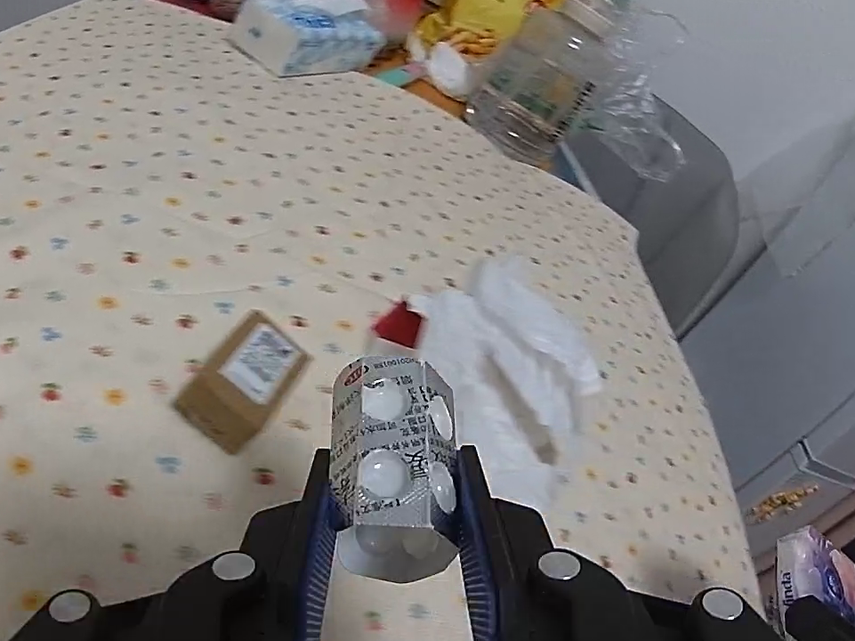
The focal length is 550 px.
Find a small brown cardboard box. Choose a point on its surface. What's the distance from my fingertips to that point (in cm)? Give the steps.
Where the fingertips would meet: at (390, 470), depth ~ 13.1 cm
Small brown cardboard box: at (241, 385), depth ~ 19.3 cm
Forward = object depth - fingertip depth = 19.3 - 13.1 = 6.2 cm
Right of the fingertips ~ -5.4 cm
Down from the fingertips ~ -1.4 cm
Straight-line distance = sqrt(forward**2 + right**2 + down**2) = sqrt(6.2**2 + (-5.4)**2 + (-1.4)**2) = 8.3 cm
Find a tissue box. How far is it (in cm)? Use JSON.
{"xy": [295, 35], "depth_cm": 44.9}
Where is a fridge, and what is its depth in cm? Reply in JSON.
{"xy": [819, 369], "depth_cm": 94.5}
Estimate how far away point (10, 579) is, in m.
0.128
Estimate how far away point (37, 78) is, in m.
0.308
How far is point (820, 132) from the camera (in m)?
0.967
